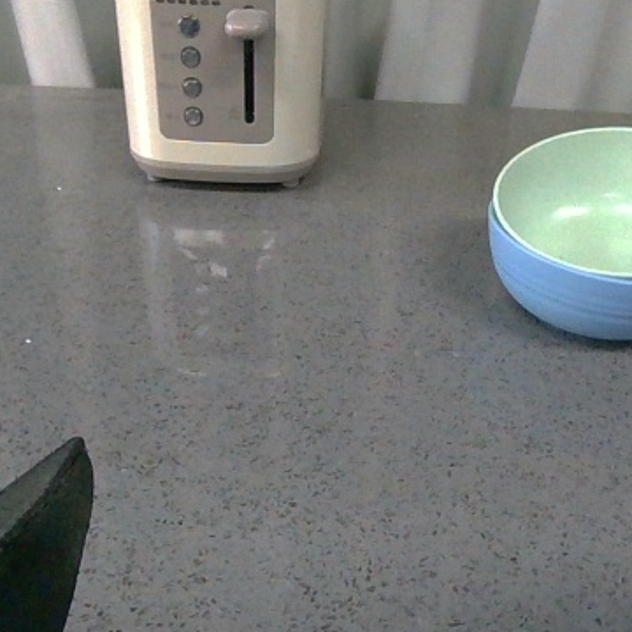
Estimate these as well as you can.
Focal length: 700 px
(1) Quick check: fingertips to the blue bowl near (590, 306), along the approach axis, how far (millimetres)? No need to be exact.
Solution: 232 millimeters
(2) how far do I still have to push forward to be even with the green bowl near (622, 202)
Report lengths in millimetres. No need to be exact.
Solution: 334 millimeters
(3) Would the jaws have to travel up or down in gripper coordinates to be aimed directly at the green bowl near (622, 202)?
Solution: down
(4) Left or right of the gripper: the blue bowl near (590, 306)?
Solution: right
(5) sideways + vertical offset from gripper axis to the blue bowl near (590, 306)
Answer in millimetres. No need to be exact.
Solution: right by 133 millimeters; down by 103 millimeters
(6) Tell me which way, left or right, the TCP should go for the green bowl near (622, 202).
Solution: right
